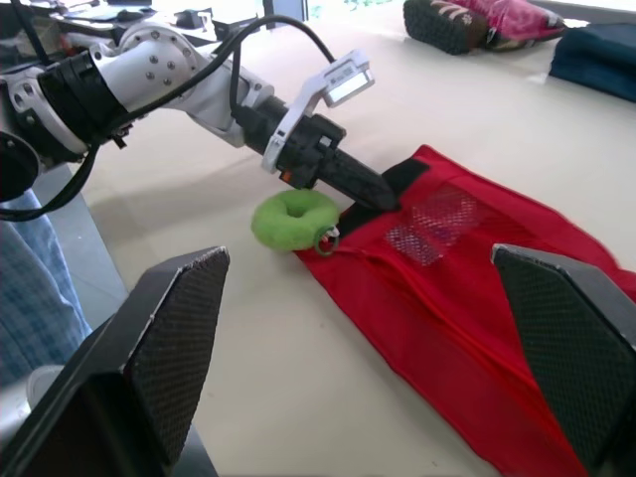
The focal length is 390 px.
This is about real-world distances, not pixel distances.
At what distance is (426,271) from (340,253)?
6.3 centimetres

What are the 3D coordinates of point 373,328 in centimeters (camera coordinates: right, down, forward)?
(3.2, 5.5, 24.0)

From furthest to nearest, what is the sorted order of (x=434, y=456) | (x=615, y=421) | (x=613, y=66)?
(x=613, y=66)
(x=434, y=456)
(x=615, y=421)

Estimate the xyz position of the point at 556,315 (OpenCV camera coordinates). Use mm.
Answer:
(46, 15, 75)

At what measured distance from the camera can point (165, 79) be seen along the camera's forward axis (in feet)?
0.976

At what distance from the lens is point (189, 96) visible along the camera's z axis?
0.312 m

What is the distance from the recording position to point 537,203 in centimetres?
30.8

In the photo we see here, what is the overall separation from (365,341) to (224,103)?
0.724 ft

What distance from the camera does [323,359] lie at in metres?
0.233

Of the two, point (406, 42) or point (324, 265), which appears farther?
point (406, 42)

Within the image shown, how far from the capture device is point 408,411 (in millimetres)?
206

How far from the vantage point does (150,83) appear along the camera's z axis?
0.296 metres

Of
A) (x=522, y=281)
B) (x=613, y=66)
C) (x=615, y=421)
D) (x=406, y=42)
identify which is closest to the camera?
(x=615, y=421)

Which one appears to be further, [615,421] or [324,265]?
[324,265]

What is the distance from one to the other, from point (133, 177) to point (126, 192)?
2.7 cm

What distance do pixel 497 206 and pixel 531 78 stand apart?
0.323 metres

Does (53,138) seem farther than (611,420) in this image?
Yes

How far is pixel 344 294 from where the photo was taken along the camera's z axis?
261 millimetres

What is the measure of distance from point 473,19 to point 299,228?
0.486m

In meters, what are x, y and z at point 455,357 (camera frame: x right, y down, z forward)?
(0.075, 0.065, 0.214)

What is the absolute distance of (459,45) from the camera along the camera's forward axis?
1.898ft

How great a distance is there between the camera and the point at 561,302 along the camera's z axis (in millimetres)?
73

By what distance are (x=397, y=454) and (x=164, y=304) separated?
0.169 metres
